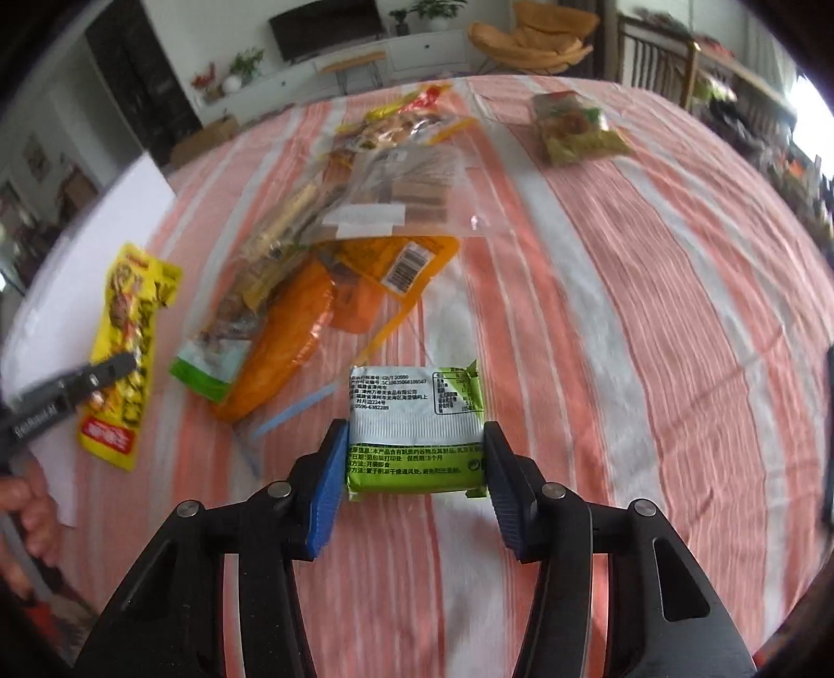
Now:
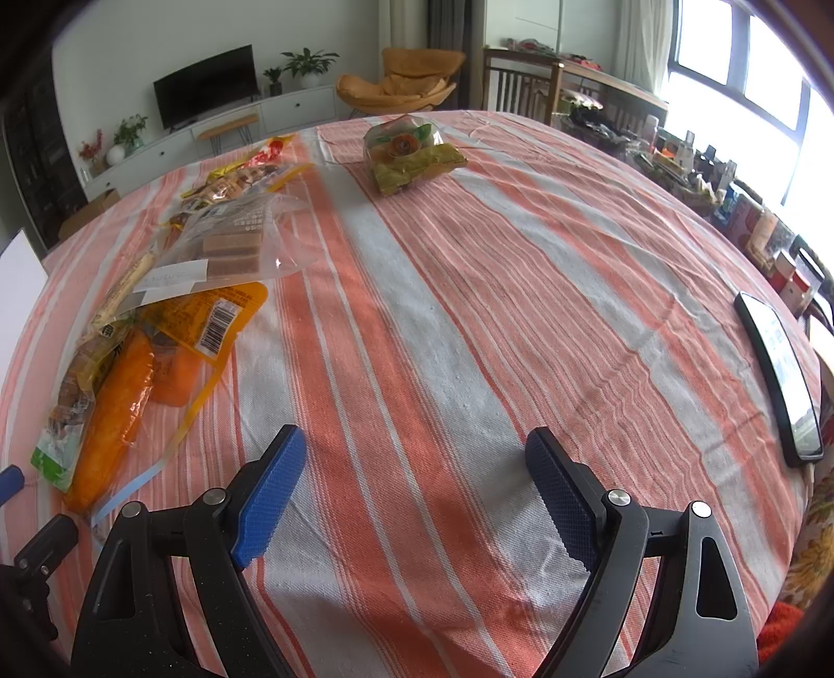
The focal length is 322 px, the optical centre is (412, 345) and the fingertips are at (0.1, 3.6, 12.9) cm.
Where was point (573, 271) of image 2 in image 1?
[708, 281]
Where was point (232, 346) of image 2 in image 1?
[423, 288]
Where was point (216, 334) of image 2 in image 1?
[405, 274]
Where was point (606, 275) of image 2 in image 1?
[733, 292]
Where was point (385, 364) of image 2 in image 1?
[557, 330]
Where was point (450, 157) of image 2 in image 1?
[615, 145]
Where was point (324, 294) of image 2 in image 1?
[506, 255]
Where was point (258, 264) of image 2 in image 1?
[448, 217]
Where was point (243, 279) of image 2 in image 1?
[441, 231]
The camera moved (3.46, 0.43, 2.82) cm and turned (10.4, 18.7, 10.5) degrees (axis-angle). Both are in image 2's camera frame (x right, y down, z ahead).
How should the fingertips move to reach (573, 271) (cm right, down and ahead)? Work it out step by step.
Match in image 1: (708, 281)
Lens distortion: too large to triangulate
Depth: about 18.5 cm
Right of the camera: about 10.4 cm
Down from the camera: about -4.7 cm
Offset = (right, down, depth) - fingertips = (10.4, -4.7, 18.5) - (0.1, 3.6, 12.9) = (10.3, -8.3, 5.6) cm
Between the fingers? no
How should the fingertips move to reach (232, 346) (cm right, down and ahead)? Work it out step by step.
Match in image 1: (423, 288)
Lens distortion: too large to triangulate
Depth: about 15.1 cm
Right of the camera: about -9.5 cm
Down from the camera: about 0.1 cm
Offset = (right, down, depth) - fingertips = (-9.5, 0.1, 15.1) - (0.1, 3.6, 12.9) = (-9.6, -3.5, 2.2) cm
Between the fingers? no
